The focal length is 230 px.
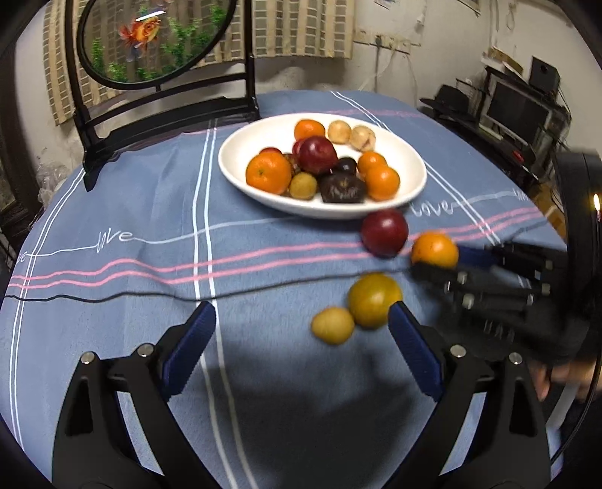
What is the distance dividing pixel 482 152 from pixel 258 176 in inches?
41.34

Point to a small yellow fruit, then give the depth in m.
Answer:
(333, 325), 0.135 m

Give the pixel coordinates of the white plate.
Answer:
[233, 166]

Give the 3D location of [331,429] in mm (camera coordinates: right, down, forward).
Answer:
(19, 115, 104)

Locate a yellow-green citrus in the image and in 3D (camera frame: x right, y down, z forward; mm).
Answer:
[374, 300], at (46, 38, 135)

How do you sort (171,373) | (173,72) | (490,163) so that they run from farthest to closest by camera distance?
(490,163)
(173,72)
(171,373)

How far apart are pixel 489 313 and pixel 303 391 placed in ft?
0.381

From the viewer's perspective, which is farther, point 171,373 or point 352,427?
point 352,427

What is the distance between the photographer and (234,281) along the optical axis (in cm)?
17.3

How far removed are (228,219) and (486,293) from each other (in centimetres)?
21.9

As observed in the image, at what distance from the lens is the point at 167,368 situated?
2.44 inches

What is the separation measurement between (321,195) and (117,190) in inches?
11.50

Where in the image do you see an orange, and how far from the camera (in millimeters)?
(435, 249), 156 millimeters

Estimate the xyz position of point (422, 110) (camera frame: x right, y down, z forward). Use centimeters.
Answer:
(73.6, -77.3, 109.5)

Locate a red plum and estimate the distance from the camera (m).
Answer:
[385, 232], 0.175 m

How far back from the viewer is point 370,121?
381mm

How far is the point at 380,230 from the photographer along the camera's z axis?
17.7cm

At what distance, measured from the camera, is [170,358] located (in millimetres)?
65

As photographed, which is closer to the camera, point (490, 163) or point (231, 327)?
point (231, 327)

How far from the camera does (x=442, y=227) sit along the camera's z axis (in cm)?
21.8

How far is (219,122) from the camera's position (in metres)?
0.407

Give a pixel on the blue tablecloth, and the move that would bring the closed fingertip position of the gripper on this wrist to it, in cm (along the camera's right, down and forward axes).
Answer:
[132, 211], offset (-20.5, -6.9, 9.6)

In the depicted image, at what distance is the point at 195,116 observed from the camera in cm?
35.0
